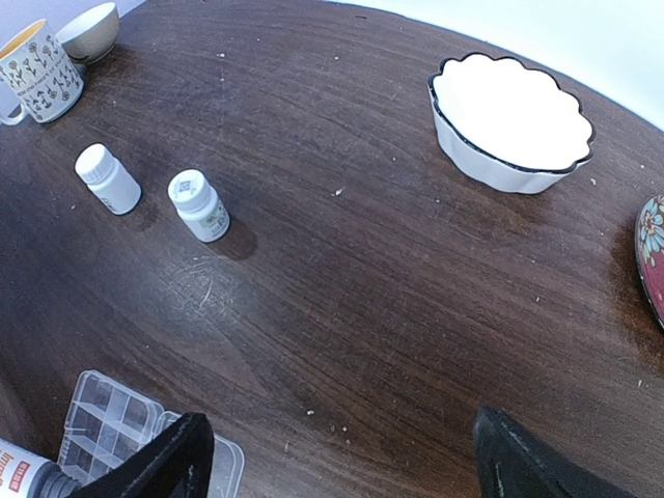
Operator: If the goal is to get the scalloped white bowl located at x=515, y=132 nearer the photo's vertical midline, should I tap its right or left side?
[1] left
[2] right
Robot: 2
Operator: Relative to the gripper in the camera image, which side does the small white bottle located at x=105, y=175 leave unoccupied, left or right?
[1] left
[2] right
Robot: 2
Operator: For the scalloped white bowl located at x=515, y=132 to be kept by the crop, which half of the frame should be trimmed off, left or right?
[1] left
[2] right
Robot: 1
